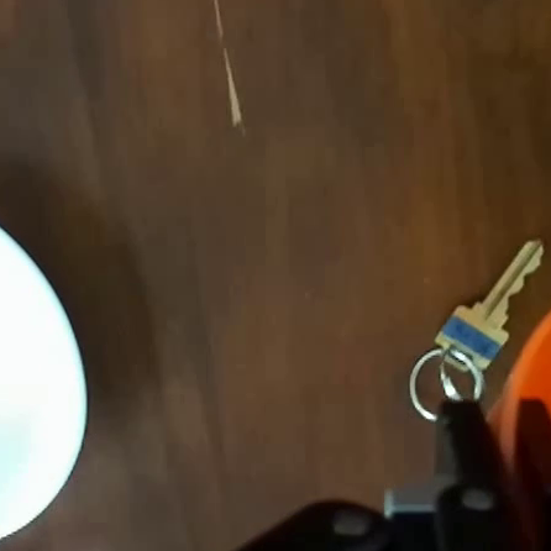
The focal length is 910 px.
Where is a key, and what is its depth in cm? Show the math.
Pixel: (476, 334)
Opposite edges: (462, 351), (537, 239)
Span in pixels = √((537 - 462)² + (351 - 239)²) = 135 px
Real span ≈ 4.5 cm
Distance from the camera = focal length × real span / span in pixels = 910 × 4.5 / 135 = 30.3 cm
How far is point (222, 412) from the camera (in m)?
0.339
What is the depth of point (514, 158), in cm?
29.3
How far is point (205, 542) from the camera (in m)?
0.358
